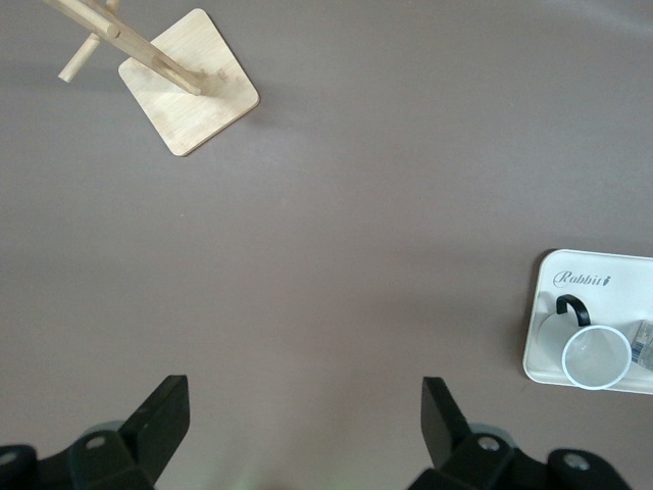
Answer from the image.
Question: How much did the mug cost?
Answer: Can't tell from the photo

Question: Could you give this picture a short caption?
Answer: Wooden rack and a tray on a grey surface

Question: What is the depth value of the cup at <594, 357>? Round it.
Answer: ~0.61 m

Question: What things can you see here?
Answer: A wooden stand with pegs, a white tray, a mug, a clear item and black gripper fingers

Question: Give an estimate of the distance between pixel <184, 346> and the tray at <597, 279>. Round it.
Answer: ~0.68 m

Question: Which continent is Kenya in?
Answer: Africa

Question: Let me check the distance from the cup at <594, 357> to pixel <225, 300>. Round it.
Answer: ~0.59 m

Question: How far into the scene is the tray at <597, 279>, counting from the camera? Round it.
Answer: ~0.62 m

